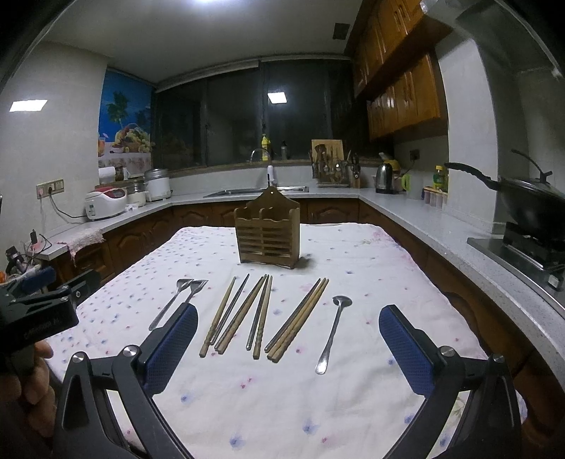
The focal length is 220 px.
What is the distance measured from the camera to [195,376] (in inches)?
8.42

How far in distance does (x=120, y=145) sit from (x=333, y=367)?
2281 millimetres

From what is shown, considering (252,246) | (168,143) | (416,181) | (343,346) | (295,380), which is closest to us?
(295,380)

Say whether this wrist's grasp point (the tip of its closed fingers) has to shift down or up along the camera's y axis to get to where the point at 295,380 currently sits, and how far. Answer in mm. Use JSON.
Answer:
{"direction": "down", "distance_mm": 123}

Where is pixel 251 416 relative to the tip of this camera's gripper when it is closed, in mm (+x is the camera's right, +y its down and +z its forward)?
(-36, 140, 37)

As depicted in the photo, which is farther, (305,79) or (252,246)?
(305,79)

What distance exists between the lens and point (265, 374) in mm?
223

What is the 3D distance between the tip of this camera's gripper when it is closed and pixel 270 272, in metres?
0.350

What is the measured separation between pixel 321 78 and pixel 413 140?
1104 millimetres

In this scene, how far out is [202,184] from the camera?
6.379ft

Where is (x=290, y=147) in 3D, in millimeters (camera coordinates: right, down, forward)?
(40, -893, 1923)

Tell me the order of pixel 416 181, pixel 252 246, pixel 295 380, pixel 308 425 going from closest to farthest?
1. pixel 308 425
2. pixel 295 380
3. pixel 252 246
4. pixel 416 181

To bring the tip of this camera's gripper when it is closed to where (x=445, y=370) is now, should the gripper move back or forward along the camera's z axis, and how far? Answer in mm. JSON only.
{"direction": "back", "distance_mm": 77}

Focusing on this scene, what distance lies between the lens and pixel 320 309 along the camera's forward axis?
344 mm

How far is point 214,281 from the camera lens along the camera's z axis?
44.4cm

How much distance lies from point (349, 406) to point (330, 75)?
239.9 cm

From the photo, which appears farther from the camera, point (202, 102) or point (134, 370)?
point (202, 102)

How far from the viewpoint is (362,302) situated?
0.353 metres

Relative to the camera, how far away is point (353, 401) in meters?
0.176

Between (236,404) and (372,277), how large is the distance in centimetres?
35.7

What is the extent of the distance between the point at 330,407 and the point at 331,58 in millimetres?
2500

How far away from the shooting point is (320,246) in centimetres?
60.3

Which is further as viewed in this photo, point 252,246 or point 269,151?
point 269,151

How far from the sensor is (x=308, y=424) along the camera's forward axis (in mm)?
155

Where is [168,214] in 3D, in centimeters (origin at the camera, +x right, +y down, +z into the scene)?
(-88.9, -21.0, 147.1)

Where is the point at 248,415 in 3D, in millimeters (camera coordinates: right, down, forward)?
(-38, 177, 166)

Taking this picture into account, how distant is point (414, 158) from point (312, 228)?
130.0 centimetres
